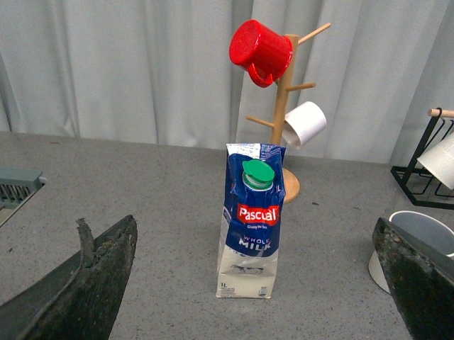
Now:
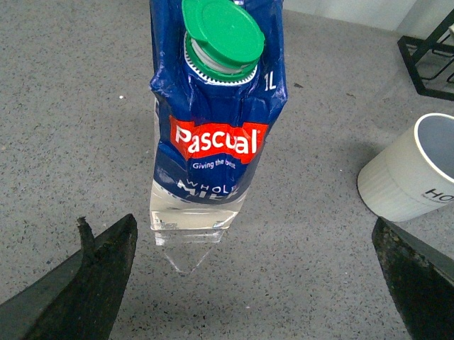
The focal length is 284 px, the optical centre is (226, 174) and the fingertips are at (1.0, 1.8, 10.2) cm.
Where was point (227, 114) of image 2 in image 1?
[261, 203]
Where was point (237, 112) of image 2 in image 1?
[265, 202]
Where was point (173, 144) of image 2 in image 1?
[238, 218]
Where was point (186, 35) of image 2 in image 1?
[244, 173]
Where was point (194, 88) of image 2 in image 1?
[247, 192]
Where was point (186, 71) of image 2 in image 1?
[244, 186]
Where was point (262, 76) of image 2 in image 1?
[275, 186]
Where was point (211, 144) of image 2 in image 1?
[255, 217]
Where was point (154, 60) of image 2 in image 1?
[232, 185]
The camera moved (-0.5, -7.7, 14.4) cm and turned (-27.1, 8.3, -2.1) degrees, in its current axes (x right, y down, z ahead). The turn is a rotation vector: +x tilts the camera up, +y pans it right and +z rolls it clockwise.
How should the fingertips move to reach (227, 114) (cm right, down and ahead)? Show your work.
Same point in image 1: (261, 203)
Lens distortion: small
Corrected for the turn = (261, 203) rotated by (27.1, -8.3, 2.1) degrees = (221, 64)
Shift in y = 64 - 114 = -50 px
Pixels from centre = 64 - 174 = -110 px
Depth = (focal length * move down - pixels from centre * move ahead) / shift = (284 * (-7.7) - (-110) * 14.4) / (-50) = (-2186.8 - (-1584)) / (-50) = -602.8 / (-50) = 12.1 cm
Right of the camera = (x - centre x) * depth / focal length = (227 - 226) * 12.1 / 284 = 0.0 cm
Down from the camera = (y - centre y) * depth / focal length = (114 - 174) * 12.1 / 284 = -2.6 cm
Offset = (right, down, depth) - fingertips = (0.0, -2.6, 12.1) - (1.0, 1.8, 10.2) = (-1.0, -4.4, 1.9) cm
Would closing now pinch that exact spot? no
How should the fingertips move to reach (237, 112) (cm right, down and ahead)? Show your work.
Same point in image 1: (265, 202)
Lens distortion: small
Corrected for the turn = (265, 202) rotated by (27.1, -8.3, 2.1) degrees = (226, 63)
Shift in y = 63 - 112 = -49 px
Pixels from centre = 63 - 174 = -111 px
Depth = (focal length * move down - pixels from centre * move ahead) / shift = (284 * (-7.7) - (-111) * 14.4) / (-49) = (-2186.8 - (-1598.4)) / (-49) = -588.4 / (-49) = 12.0 cm
Right of the camera = (x - centre x) * depth / focal length = (237 - 226) * 12.0 / 284 = 0.5 cm
Down from the camera = (y - centre y) * depth / focal length = (112 - 174) * 12.0 / 284 = -2.6 cm
Offset = (right, down, depth) - fingertips = (0.5, -2.6, 12.0) - (1.0, 1.8, 10.2) = (-0.5, -4.4, 1.8) cm
Would closing now pinch that exact spot? no
